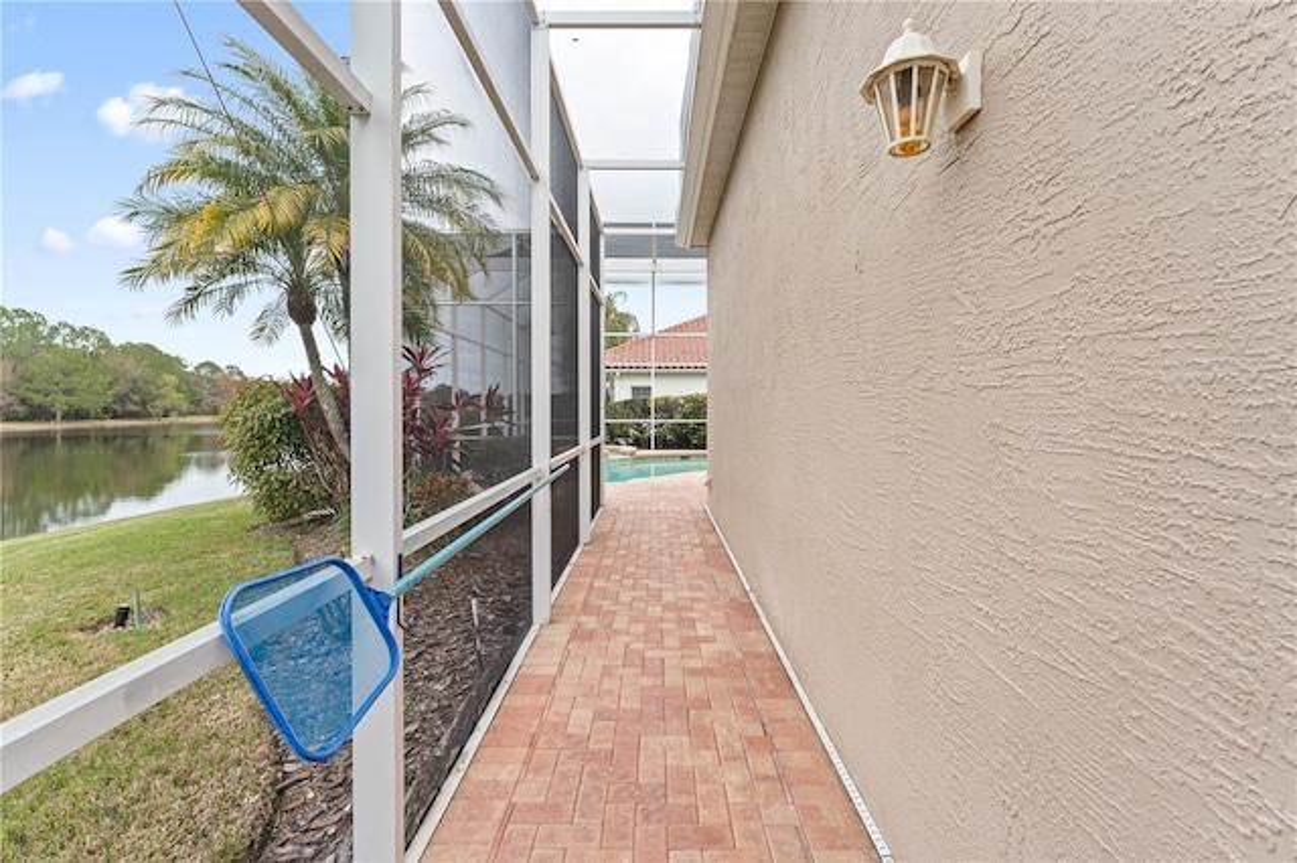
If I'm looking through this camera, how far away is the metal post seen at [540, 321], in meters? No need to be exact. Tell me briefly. The z-distance from the camera to the metal post seen at [540, 321] is 4.94 m.
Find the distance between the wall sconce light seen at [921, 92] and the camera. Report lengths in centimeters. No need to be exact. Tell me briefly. The distance from the camera to the wall sconce light seen at [921, 92] is 196 cm.
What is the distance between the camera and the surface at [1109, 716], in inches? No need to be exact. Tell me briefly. In camera coordinates, the surface at [1109, 716] has a depth of 59 in.
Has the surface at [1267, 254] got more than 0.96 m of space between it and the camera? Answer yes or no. yes
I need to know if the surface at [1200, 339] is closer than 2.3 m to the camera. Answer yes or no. yes
